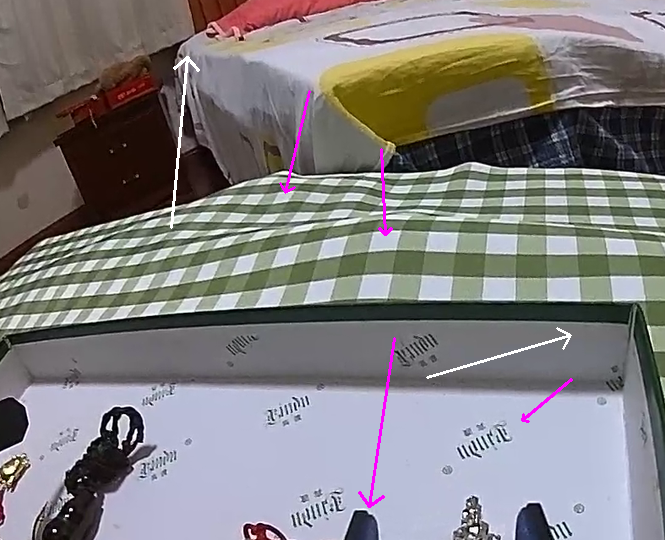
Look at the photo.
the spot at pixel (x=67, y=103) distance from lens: 2097 millimetres.
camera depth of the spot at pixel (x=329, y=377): 202 millimetres.
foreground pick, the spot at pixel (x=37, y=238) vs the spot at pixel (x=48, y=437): The spot at pixel (x=48, y=437).
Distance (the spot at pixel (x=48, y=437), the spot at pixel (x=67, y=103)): 2341 millimetres.
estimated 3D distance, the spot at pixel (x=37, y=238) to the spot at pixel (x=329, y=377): 2559 millimetres.
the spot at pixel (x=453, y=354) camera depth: 178 millimetres.
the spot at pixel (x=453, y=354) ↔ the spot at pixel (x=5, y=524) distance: 221 millimetres.
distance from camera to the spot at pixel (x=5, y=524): 191 millimetres.
